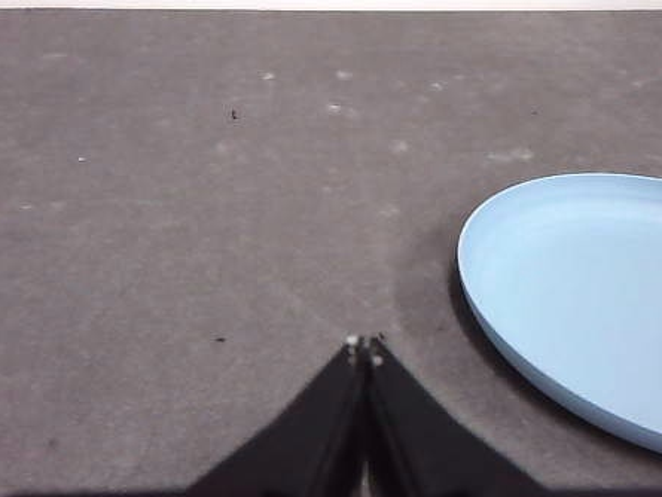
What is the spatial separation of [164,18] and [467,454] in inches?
27.33

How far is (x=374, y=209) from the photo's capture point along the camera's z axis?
1.311 feet

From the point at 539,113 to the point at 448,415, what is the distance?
469mm

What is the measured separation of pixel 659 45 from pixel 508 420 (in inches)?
21.77

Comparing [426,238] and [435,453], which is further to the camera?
[426,238]

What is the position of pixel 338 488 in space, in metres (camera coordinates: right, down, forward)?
(0.001, 0.034, 0.097)

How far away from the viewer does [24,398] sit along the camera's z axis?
27.7 centimetres

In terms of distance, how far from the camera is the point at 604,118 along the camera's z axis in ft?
1.71

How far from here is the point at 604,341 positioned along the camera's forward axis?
11.92 inches

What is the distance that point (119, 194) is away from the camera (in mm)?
409

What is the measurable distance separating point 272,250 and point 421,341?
100mm

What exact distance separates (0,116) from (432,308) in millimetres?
353

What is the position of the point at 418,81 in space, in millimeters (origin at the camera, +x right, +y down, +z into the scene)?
(76, -145, 575)

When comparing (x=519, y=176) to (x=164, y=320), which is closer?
(x=164, y=320)

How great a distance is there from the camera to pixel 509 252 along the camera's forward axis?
35.0cm

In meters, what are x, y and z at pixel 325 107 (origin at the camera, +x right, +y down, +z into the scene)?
(-0.005, -0.110, 0.524)

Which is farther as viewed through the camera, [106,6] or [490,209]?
[106,6]

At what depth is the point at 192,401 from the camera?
10.84 inches

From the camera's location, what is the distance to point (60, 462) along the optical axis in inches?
9.93

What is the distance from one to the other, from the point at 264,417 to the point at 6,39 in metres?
0.53

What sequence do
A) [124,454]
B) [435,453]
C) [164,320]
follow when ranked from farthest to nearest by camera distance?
[164,320], [124,454], [435,453]

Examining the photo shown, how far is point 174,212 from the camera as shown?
1.291ft

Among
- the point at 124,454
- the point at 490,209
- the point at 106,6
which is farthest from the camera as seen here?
the point at 106,6
